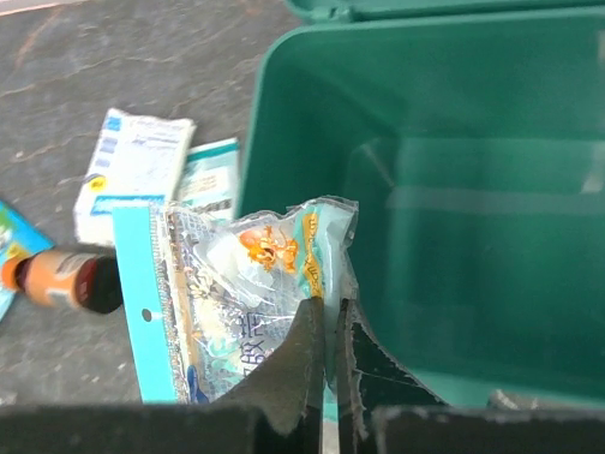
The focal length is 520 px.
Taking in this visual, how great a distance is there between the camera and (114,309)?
1.326ft

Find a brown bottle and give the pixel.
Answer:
[60,280]

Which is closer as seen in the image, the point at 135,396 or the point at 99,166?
the point at 135,396

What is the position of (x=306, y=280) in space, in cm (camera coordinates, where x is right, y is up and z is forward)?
(0.1, -1.5, 14.2)

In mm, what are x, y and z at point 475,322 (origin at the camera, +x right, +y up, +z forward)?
(107, -59, 309)

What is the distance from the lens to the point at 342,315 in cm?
12.7

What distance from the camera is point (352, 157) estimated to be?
359 mm

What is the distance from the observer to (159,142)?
1.361 ft

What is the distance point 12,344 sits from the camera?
45.2 centimetres

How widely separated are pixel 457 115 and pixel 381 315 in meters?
0.13

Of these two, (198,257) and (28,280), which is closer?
(198,257)

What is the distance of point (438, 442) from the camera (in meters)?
0.03

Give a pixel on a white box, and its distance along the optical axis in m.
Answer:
(131, 172), 0.421 m

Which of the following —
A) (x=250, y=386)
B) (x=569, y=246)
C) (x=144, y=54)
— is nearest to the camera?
(x=250, y=386)

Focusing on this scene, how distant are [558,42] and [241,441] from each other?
0.25 metres

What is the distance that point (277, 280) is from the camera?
0.481ft

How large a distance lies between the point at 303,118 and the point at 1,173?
1.151 ft

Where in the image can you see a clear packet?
(229, 285)

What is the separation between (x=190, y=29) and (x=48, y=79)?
156 millimetres

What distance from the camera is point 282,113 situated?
0.894ft
